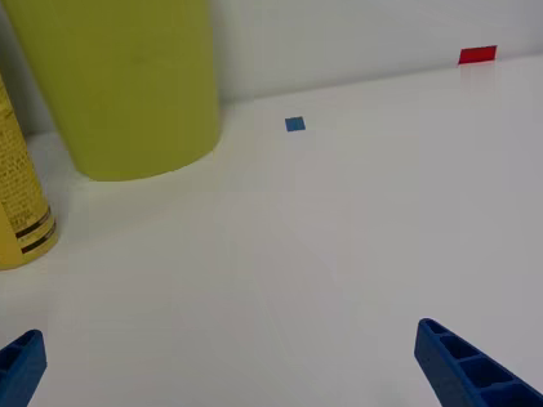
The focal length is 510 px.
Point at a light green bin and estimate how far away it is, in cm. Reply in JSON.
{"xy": [116, 18], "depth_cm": 39.6}
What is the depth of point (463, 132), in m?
0.457
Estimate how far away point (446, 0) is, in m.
0.581
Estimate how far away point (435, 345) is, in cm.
13.9
